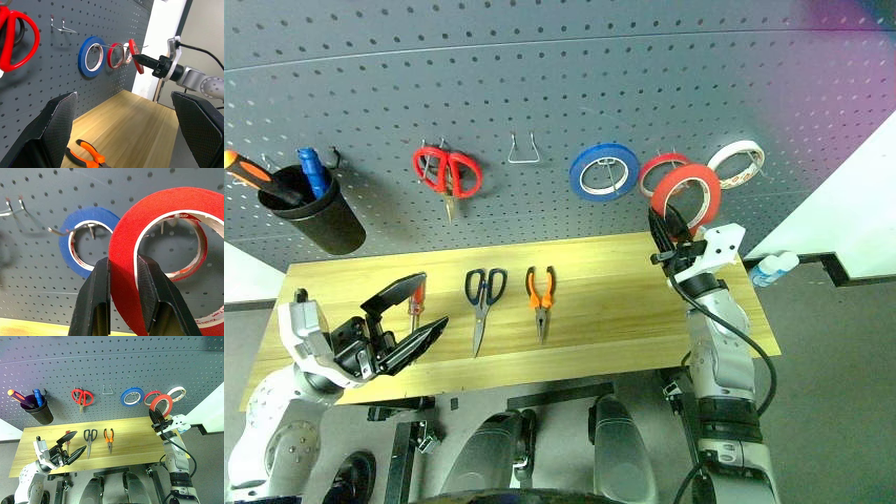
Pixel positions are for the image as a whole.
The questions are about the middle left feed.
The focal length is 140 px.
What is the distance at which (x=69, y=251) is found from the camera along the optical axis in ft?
0.69

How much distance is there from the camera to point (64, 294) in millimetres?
273

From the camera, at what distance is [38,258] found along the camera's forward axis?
0.24 meters

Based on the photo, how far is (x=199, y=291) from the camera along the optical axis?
0.20 m

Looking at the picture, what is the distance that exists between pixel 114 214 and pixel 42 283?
20.4 cm

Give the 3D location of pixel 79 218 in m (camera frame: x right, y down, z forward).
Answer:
(-0.040, -0.044, 0.184)

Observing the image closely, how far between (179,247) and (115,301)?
0.12m

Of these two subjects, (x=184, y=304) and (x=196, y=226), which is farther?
(x=196, y=226)

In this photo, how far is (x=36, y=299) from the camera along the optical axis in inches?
11.90

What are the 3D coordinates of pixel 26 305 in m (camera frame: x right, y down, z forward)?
(-0.197, 0.127, 0.322)

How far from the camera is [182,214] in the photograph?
9.2cm

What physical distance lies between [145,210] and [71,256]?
15.0cm

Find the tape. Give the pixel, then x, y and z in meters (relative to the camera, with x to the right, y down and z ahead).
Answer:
(168, 206), at (0.039, -0.030, 0.091)

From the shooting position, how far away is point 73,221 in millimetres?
187

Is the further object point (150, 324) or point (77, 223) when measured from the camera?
point (77, 223)

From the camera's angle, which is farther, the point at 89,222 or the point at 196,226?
the point at 89,222

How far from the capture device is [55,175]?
176mm

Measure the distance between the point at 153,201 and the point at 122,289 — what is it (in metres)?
0.06
